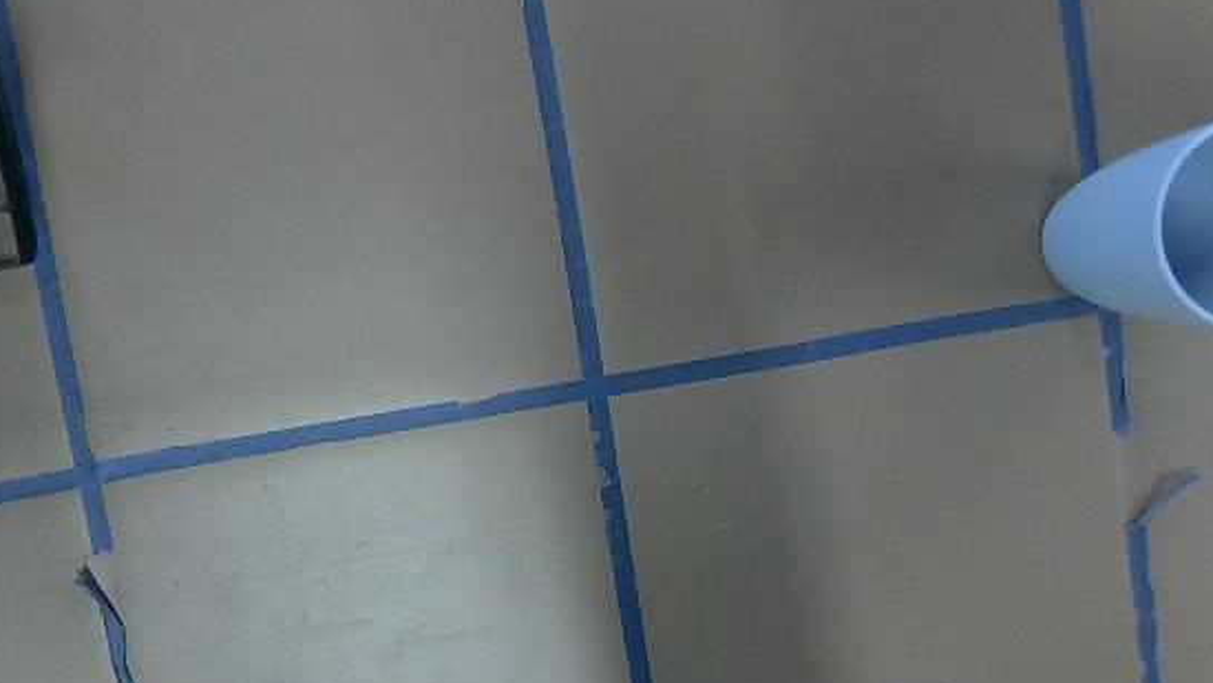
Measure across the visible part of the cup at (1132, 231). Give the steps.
Actual size ≈ 6.5 cm
Opposite edges: (1132, 153), (1132, 314)
Size in pixels = 314 - 153 = 161 px
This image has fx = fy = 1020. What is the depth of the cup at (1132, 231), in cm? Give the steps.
Depth = focal length · actual size / size in pixels = 1020 · 6.5 / 161 = 41.2 cm
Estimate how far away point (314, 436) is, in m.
0.481
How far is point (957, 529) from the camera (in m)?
0.484
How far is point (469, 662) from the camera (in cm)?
48.9
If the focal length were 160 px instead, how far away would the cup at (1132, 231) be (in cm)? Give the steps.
Depth = focal length · actual size / size in pixels = 160 · 6.5 / 161 = 6.5 cm
